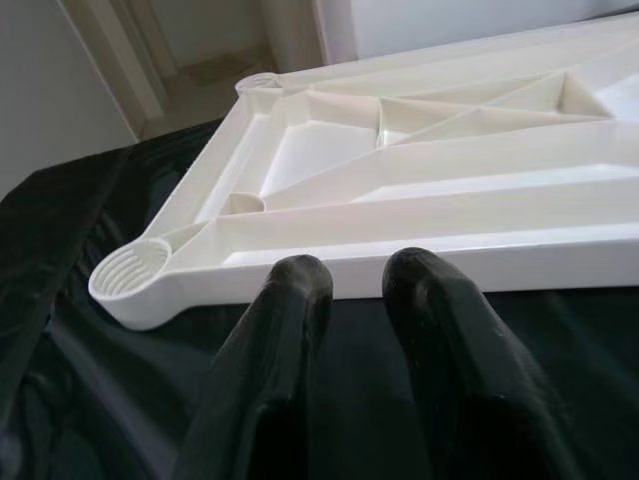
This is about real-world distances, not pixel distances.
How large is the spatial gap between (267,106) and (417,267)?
12.24 inches

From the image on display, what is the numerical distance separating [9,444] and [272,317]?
0.20 metres

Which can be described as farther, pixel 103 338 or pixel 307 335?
pixel 103 338

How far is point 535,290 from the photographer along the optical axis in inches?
6.44

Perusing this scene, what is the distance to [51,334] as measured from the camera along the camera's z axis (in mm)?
240

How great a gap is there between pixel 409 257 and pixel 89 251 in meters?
0.31

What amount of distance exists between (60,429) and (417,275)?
19.2cm

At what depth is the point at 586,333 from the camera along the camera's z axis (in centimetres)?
14.7

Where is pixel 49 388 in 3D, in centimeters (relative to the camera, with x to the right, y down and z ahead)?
(-14.1, 7.7, 20.6)

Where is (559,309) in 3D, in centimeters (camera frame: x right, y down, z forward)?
(9.1, 2.7, 15.6)

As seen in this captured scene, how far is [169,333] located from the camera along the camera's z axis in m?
0.21

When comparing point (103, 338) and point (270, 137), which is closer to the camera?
point (103, 338)

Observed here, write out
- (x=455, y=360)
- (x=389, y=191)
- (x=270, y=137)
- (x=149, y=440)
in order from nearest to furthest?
(x=455, y=360)
(x=149, y=440)
(x=389, y=191)
(x=270, y=137)

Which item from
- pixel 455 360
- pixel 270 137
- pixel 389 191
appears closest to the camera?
pixel 455 360

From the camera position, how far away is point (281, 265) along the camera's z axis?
0.09 m

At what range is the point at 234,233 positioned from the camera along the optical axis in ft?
0.72

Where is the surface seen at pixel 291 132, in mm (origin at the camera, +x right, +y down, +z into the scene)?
(-29, -90, 345)

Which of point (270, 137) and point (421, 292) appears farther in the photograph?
point (270, 137)

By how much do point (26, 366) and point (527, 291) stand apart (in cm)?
26.0

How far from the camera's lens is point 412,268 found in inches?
3.34

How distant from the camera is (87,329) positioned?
23.3 cm

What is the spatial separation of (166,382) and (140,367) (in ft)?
0.07

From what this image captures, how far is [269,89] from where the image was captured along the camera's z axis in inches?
14.13
